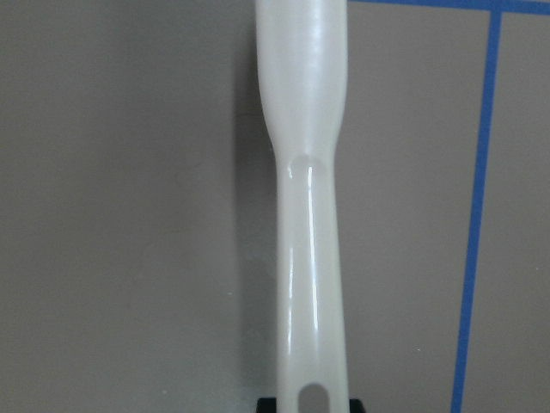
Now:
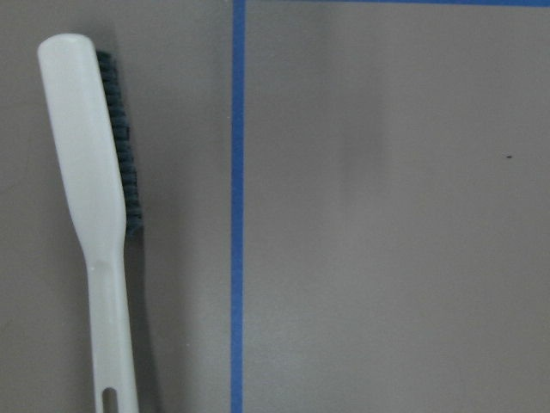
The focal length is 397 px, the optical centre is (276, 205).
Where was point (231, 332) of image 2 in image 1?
[459, 337]
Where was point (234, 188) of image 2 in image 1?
[474, 201]
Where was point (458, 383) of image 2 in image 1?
out of view
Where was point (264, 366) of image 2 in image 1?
[484, 367]
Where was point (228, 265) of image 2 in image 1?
[462, 274]
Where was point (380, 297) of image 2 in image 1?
out of view
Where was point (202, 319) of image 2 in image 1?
[434, 325]
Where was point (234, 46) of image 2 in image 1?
[487, 58]
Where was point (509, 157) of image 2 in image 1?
out of view
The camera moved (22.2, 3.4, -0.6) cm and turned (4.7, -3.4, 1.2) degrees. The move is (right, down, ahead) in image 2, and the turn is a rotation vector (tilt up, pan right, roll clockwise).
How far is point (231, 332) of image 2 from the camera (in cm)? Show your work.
In image 1: (459, 337)
Lens distortion: small
Corrected for the turn = (459, 337) rotated by (-4.7, 3.4, -1.2) degrees = (498, 375)
Disparity in x = 498 - 231 = 267 px
Pixels from centre = 498 - 276 = 222 px
Depth = (focal length * move right - pixels from centre * move ahead) / disparity = (397 * 22.2 - 222 * (-0.6)) / 267 = (8813.4 - (-133.2)) / 267 = 8946.6 / 267 = 33.5 cm
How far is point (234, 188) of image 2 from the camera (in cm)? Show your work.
In image 1: (474, 201)
Lens distortion: small
Corrected for the turn = (474, 201) rotated by (-4.7, 3.4, -1.2) degrees = (505, 229)
Disparity in x = 505 - 234 = 271 px
Pixels from centre = 505 - 276 = 229 px
Depth = (focal length * move right - pixels from centre * move ahead) / disparity = (397 * 22.2 - 229 * (-0.6)) / 271 = (8813.4 - (-137.4)) / 271 = 8950.8 / 271 = 33.0 cm
